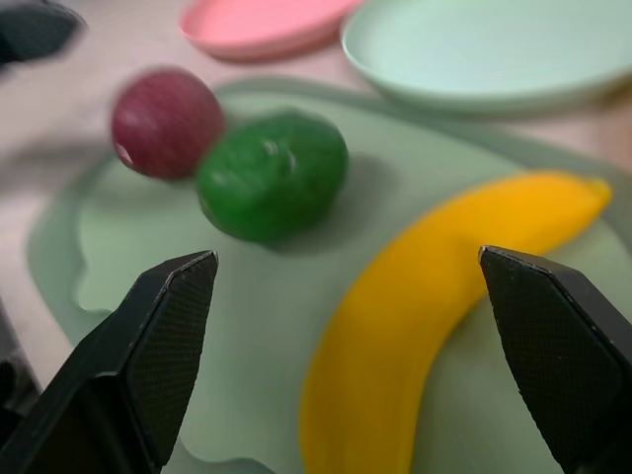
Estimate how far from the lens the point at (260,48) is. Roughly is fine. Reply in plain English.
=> Relative to the camera, the point at (260,48) sits at a depth of 29 cm.
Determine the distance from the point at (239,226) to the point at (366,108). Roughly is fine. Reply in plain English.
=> The point at (239,226) and the point at (366,108) are 12 cm apart.
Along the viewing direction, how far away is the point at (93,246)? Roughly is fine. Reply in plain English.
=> The estimated depth of the point at (93,246) from the camera is 22 cm.
